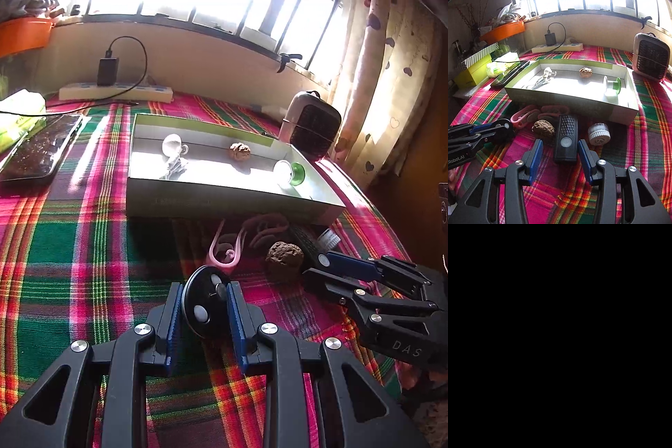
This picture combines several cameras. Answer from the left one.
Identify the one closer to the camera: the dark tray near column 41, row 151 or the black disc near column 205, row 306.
the black disc
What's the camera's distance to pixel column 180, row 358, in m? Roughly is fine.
around 0.10 meters
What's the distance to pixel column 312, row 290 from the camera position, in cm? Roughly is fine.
around 14 centimeters
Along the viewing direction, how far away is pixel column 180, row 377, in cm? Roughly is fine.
around 9 centimeters
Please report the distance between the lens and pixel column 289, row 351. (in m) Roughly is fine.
around 0.06 meters
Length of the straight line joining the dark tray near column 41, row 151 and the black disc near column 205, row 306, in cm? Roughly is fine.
around 23 centimeters
